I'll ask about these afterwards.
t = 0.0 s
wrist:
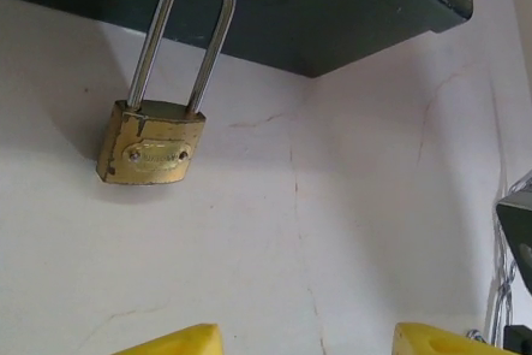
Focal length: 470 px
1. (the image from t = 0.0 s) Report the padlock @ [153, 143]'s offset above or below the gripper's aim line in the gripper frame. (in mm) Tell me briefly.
Moving 15 millimeters up aligns it.
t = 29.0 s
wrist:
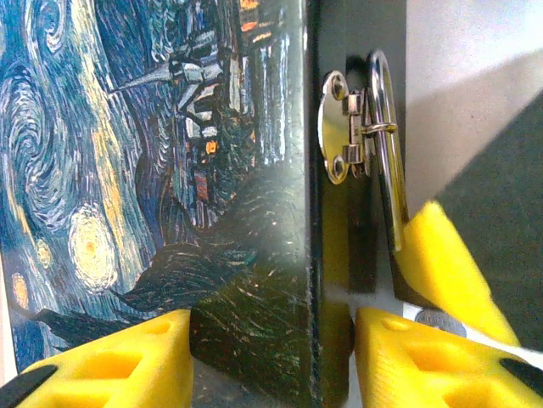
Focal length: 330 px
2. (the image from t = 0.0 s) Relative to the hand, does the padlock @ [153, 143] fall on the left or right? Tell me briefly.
That's left.
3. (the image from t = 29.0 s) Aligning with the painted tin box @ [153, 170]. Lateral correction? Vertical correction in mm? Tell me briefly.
Translate 34 millimeters left and 41 millimeters up.
